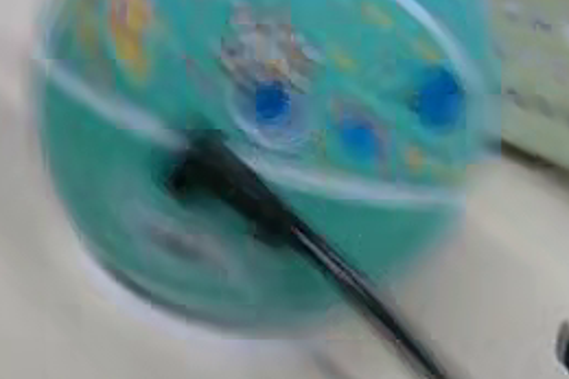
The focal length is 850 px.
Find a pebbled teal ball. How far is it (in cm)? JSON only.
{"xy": [276, 3], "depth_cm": 25.4}
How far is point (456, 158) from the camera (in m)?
0.28
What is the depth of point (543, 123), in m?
0.53
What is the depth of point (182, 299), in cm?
30.6
